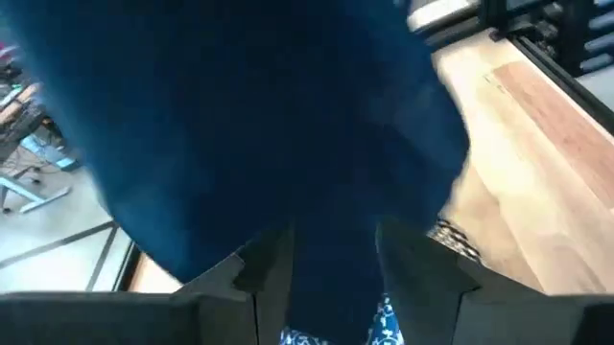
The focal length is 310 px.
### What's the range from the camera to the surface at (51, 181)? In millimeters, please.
Maybe 3490 millimeters.

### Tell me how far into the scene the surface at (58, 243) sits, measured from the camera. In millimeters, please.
It's about 2586 millimeters away.

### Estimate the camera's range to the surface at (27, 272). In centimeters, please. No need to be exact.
It's 249 centimeters away.

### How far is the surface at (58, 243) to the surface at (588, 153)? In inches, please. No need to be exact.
It's about 132 inches.

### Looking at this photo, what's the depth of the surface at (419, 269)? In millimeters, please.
I'd say 75 millimeters.

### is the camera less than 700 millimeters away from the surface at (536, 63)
Yep

